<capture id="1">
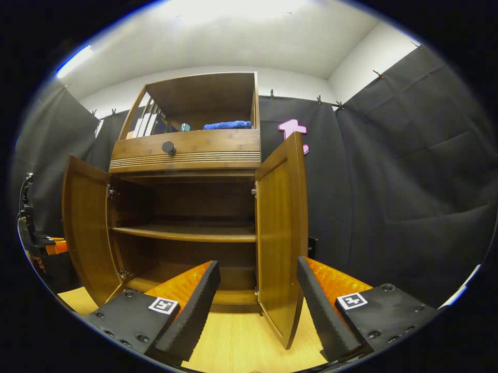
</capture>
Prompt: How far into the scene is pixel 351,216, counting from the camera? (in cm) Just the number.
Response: 96.5

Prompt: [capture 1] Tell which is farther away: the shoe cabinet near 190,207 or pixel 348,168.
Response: pixel 348,168

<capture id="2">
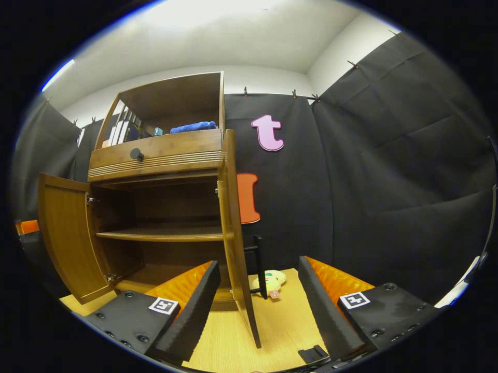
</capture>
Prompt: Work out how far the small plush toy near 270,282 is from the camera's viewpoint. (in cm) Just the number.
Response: 66.1

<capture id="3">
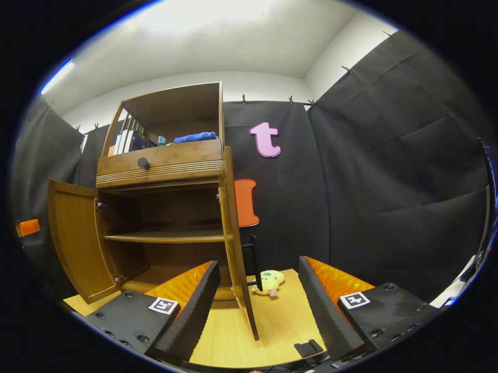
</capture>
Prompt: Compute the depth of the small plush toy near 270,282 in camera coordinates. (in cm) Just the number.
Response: 69.4

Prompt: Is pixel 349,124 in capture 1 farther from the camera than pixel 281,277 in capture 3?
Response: Yes

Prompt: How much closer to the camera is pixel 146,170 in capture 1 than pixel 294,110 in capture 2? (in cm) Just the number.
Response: 69.9

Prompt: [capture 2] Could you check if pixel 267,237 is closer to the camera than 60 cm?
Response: No

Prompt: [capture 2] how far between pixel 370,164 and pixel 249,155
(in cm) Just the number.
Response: 75.4

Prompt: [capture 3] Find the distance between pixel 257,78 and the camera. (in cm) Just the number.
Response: 224.3

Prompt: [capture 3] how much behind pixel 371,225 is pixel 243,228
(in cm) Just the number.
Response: 34.0

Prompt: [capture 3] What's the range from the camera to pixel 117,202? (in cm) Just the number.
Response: 67.6

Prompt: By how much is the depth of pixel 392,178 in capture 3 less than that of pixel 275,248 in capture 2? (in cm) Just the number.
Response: 38.1

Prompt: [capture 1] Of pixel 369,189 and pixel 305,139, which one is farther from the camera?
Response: pixel 305,139

